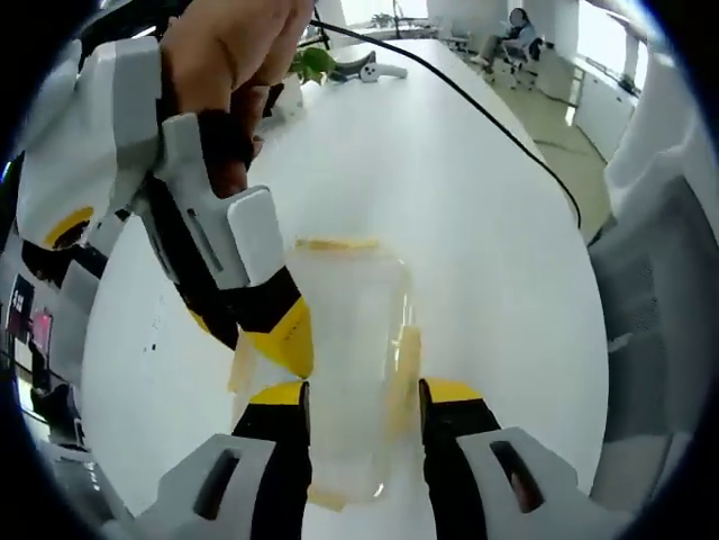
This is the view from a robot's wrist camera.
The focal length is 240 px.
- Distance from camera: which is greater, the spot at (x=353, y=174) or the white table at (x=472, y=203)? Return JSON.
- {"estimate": "spot at (x=353, y=174)"}
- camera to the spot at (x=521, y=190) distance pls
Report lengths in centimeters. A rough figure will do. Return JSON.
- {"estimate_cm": 25}
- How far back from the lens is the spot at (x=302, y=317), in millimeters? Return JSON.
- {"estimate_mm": 103}
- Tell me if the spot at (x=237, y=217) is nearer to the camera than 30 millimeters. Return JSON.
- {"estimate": false}
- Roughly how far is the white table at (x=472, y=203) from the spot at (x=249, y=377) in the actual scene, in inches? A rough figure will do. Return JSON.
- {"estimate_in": 12}
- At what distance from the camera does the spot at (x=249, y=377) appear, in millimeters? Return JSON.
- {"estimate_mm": 207}
